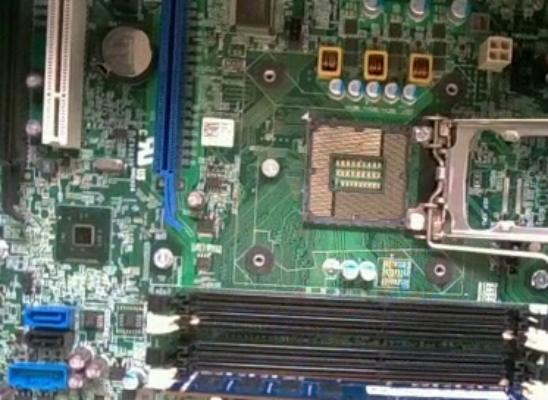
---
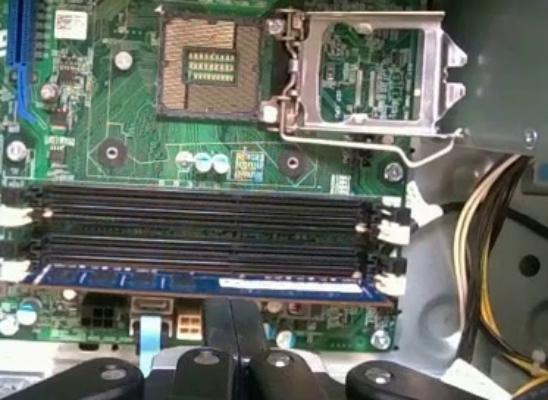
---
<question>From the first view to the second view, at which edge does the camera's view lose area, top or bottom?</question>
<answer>top</answer>
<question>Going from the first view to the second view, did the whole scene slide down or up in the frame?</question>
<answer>up</answer>
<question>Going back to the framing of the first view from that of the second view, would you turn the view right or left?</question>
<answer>left</answer>
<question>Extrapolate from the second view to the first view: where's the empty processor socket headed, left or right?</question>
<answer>right</answer>
